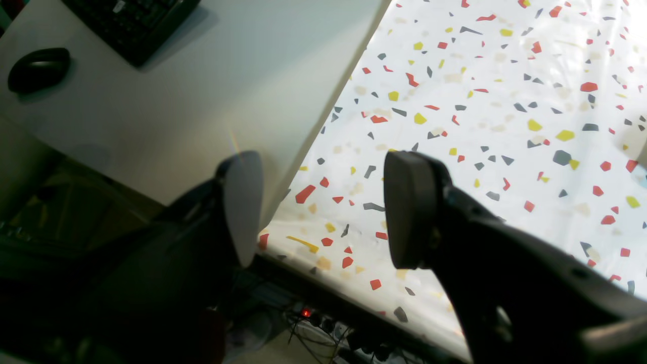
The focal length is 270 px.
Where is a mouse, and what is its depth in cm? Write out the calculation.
Pixel: (38, 69)
Opposite edges: (32, 52), (45, 88)
Apparent size = √((45 − 32)² + (88 − 52)²) = 38 px
Physical size ≈ 5.3 cm
Depth = focal length × physical size / apparent size = 270 × 5.3 / 38 = 37.7 cm
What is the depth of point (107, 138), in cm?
33.2
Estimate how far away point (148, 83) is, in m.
0.356
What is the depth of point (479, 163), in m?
0.247
